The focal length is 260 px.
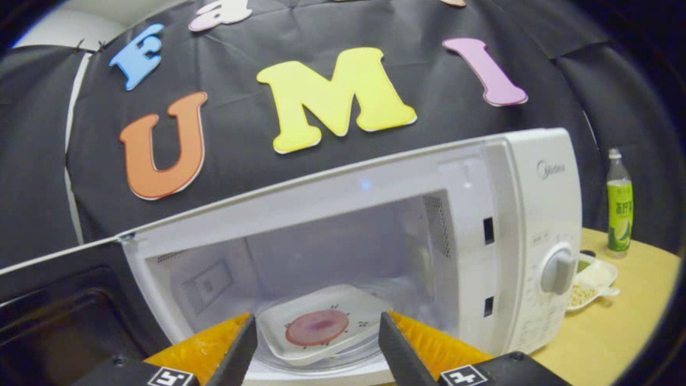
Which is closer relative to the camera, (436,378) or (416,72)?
(436,378)

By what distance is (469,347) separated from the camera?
0.087 meters

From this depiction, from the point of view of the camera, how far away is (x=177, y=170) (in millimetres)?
536

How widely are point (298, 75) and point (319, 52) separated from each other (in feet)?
0.359

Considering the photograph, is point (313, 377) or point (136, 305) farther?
point (136, 305)

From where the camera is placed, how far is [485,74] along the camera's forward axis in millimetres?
557

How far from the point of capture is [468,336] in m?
0.182

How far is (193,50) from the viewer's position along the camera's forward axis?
0.564m

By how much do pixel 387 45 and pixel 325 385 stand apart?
0.833 metres

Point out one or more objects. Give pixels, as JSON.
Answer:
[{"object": "white plate", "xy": [352, 305]}, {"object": "green bottle", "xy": [618, 204]}, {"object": "small white dish", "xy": [591, 281]}]

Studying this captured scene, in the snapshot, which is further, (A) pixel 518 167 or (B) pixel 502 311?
(B) pixel 502 311

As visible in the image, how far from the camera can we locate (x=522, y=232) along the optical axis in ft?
0.483

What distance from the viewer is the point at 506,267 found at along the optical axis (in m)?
0.164

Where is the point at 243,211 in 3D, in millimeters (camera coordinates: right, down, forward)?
(-69, 14, 163)

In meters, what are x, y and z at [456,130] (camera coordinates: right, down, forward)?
(0.288, -0.182, 0.564)

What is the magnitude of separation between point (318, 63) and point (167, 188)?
1.791 feet

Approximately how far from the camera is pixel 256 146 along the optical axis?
1.839 feet

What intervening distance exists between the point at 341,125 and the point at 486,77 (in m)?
0.469
